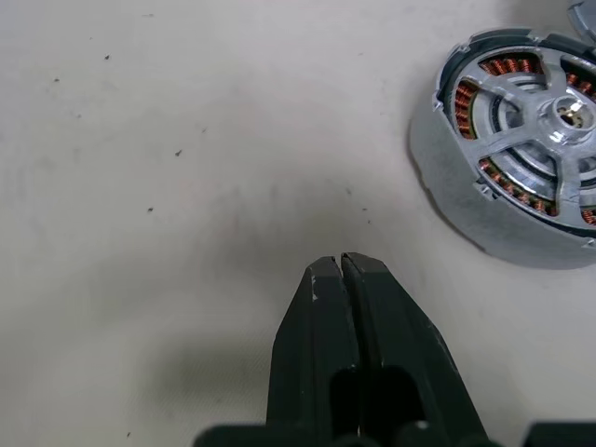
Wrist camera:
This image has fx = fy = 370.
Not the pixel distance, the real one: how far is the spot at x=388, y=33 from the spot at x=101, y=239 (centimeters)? roughly 14.7 centimetres
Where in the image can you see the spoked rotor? x=549, y=117
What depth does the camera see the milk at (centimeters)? no milk in view
